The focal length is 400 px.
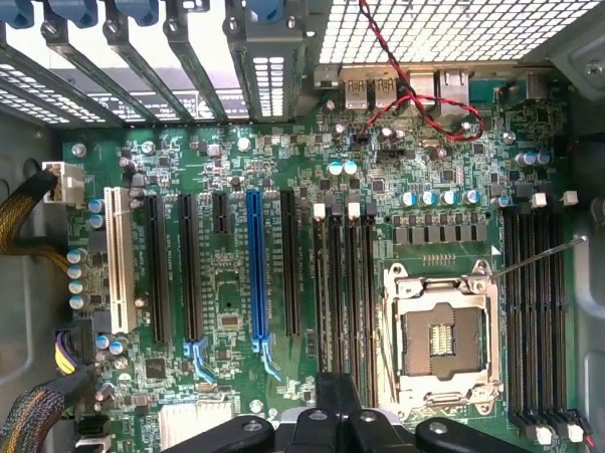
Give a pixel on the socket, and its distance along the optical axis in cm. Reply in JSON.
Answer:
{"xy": [440, 336], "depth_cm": 25.3}

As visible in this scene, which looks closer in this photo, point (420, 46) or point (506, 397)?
point (420, 46)

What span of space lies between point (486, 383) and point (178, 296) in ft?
0.67

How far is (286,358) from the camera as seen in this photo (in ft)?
0.82

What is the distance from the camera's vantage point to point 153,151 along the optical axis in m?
0.24

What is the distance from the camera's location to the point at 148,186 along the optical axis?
244mm

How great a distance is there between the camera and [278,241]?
24.8 cm

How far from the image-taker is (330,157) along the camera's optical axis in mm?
250

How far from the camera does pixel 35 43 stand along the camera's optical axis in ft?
0.46

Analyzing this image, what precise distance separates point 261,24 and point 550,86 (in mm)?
210

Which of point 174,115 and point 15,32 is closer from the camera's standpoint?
point 15,32

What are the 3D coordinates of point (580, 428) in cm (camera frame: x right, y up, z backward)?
(17.4, -12.7, -24.3)

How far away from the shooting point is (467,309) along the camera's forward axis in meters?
0.25

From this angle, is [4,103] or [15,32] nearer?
[15,32]

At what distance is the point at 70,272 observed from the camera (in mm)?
232

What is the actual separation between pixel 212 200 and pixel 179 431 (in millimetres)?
144

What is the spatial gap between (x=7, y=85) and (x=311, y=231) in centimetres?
16.6

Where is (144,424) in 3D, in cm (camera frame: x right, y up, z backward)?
(-10.0, -12.5, -24.4)
